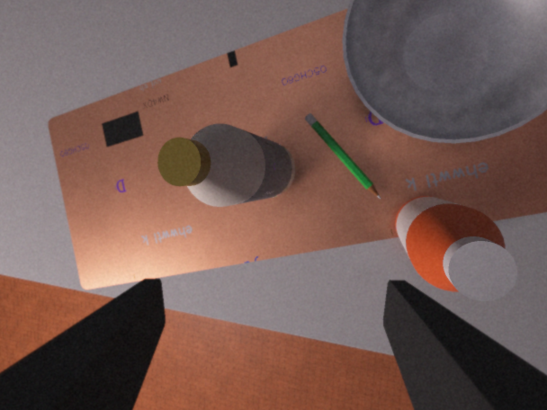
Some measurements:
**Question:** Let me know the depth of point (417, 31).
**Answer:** 316 millimetres

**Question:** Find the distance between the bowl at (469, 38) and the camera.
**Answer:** 305 millimetres

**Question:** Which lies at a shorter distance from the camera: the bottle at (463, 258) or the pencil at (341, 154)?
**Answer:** the bottle

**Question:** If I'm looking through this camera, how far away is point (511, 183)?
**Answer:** 308 millimetres

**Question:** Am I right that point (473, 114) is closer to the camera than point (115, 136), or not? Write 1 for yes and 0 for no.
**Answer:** 1

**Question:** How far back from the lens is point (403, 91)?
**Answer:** 322 millimetres

